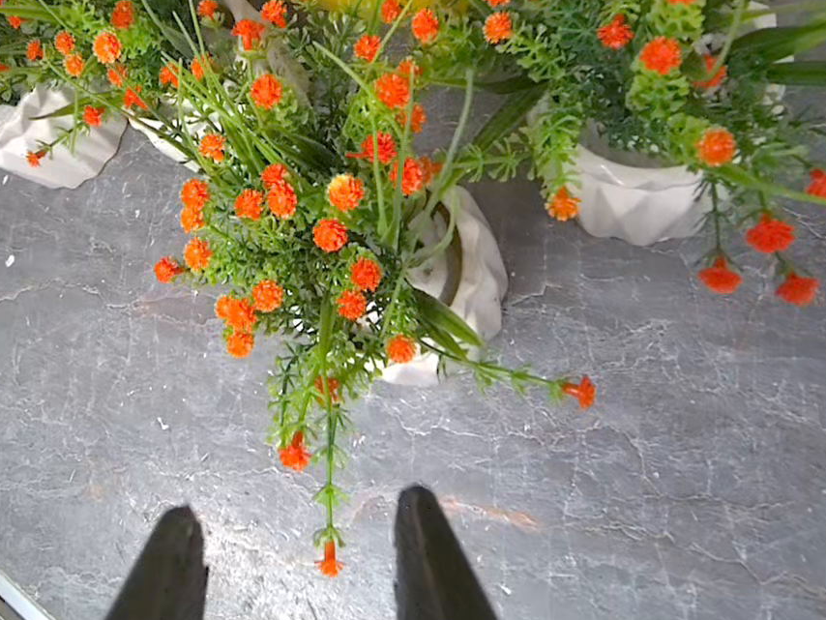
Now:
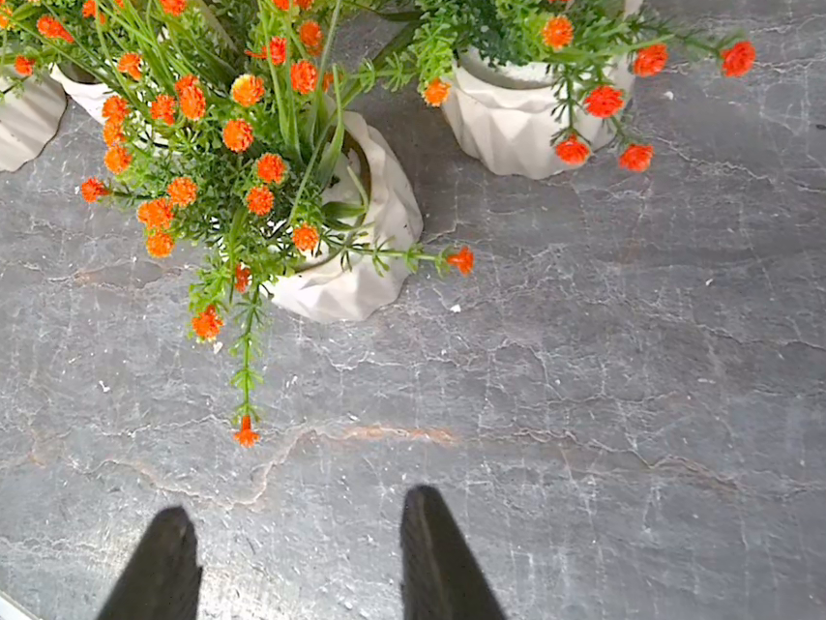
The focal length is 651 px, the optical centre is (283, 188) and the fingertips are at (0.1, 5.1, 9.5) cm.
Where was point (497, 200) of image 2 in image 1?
[593, 264]
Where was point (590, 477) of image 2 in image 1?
[690, 585]
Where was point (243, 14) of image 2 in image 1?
[332, 79]
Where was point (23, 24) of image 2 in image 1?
[93, 74]
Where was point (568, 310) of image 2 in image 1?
[670, 396]
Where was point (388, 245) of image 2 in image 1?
[476, 325]
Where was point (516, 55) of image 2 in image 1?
[650, 149]
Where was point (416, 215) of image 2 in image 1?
[503, 280]
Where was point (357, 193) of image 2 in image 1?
[448, 272]
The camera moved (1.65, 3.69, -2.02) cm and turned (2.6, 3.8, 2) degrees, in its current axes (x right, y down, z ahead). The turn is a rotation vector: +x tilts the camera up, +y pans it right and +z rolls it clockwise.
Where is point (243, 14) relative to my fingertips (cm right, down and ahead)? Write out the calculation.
Match in image 1: (332, 79)
Lens distortion: small
Corrected for the turn = (332, 79) rotated by (-2.6, -3.8, -2) degrees = (285, 109)
Shift in y = 109 − 14 = 95 px
Pixels from centre = 109 − 188 = -79 px
Depth = (focal length × move down − pixels from centre × move ahead) ÷ shift = (651 × 3.69 − (-79) × (-2.02)) ÷ 95 = (2402.19 − 159.58) ÷ 95 = 2242.61 ÷ 95 = 23.6 cm
Right of the camera ≈ -1.5 cm
Down from the camera ≈ -5.9 cm
From the fingertips = (right, down, depth) − fingertips = (-1.5, -5.9, 23.6) − (0.1, 5.1, 9.5) = (-1.6, -11.0, 14.1) cm
Would the fingertips close on that exact spot? no
